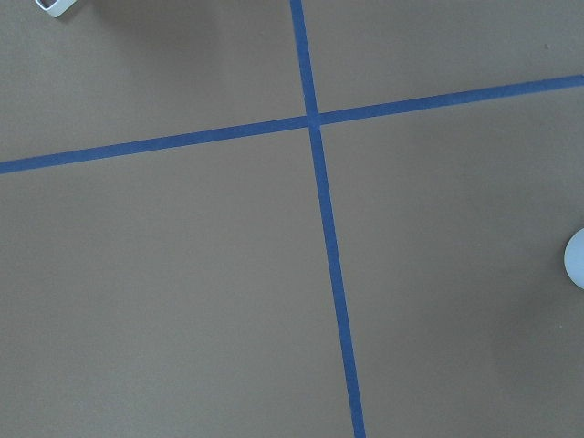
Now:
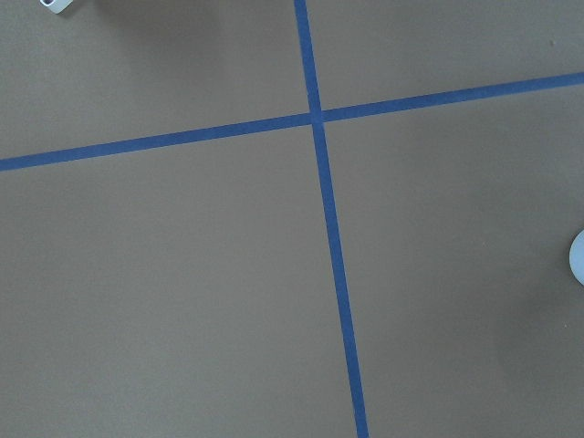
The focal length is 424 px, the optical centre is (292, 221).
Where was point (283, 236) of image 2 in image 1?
[280, 238]
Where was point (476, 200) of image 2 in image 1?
[472, 202]
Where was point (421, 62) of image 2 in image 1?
[416, 65]
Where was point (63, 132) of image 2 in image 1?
[62, 135]
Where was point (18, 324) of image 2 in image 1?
[17, 326]
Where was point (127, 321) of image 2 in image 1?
[125, 323]
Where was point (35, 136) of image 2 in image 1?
[34, 139]
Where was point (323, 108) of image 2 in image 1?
[320, 110]
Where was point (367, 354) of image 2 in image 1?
[364, 355]
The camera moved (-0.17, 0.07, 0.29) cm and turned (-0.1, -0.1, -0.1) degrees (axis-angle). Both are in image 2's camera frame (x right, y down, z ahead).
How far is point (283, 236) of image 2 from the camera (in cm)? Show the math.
In image 1: (280, 238)
Lens distortion: small
With the camera's turn undone = (280, 238) rotated by (0.1, 0.1, 0.1) degrees = (281, 237)
Parallax in x = 281 - 283 = -2 px, too small to triangulate
Estimated depth ≈ 36.2 cm
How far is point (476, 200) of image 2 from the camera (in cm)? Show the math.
In image 1: (472, 202)
Lens distortion: small
With the camera's turn undone = (472, 202) rotated by (0.1, 0.1, 0.1) degrees = (473, 202)
Parallax in x = 473 - 476 = -3 px, too small to triangulate
Estimated depth ≈ 36.0 cm
